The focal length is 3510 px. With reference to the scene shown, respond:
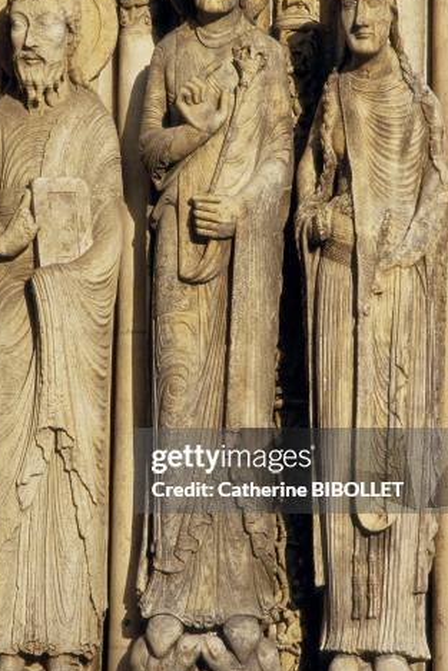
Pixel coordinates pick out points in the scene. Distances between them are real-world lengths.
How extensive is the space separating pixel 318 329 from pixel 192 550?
3.04 ft

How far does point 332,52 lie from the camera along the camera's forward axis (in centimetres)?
1323

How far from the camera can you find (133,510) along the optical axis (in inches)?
515

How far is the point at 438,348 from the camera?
42.2ft

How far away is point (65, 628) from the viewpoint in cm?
1277

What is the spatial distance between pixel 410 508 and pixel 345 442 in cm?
33

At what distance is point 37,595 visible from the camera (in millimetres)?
12772

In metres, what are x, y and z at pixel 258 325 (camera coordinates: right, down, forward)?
(0.13, -0.04, 12.87)

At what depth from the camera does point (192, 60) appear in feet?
43.0

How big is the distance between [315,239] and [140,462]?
1.07m

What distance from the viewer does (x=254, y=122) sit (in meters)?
13.0

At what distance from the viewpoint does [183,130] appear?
13.0 meters

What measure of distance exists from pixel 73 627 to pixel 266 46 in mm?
2279

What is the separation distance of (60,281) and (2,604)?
1197 mm

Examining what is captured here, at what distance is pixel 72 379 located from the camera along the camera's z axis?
504 inches

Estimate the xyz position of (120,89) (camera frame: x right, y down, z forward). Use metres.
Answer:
(-0.39, -0.94, 13.39)

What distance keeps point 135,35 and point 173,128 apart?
1.70 ft

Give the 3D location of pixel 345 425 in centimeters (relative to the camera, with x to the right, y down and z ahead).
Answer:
(44, 33, 1278)
